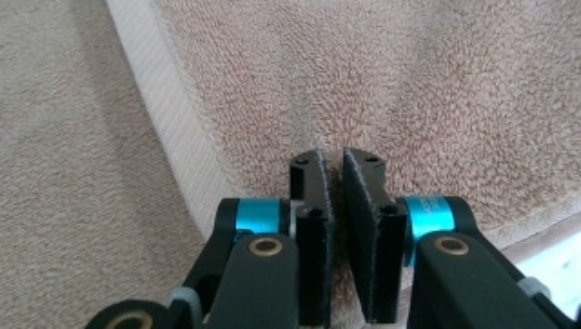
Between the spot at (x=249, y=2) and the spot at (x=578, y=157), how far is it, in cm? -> Taking depth into account, the spot at (x=578, y=157) and the spot at (x=249, y=2) are 15.4 cm apart.
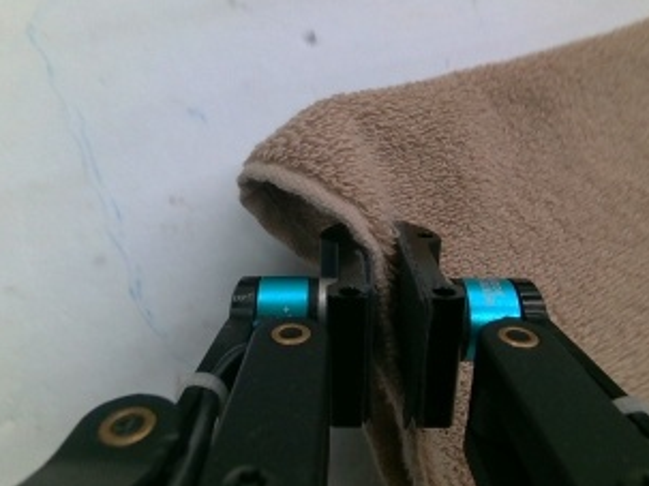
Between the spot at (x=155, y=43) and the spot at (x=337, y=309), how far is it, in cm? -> Taking depth into account, the spot at (x=337, y=309) and the spot at (x=155, y=43) are 13.9 cm apart.
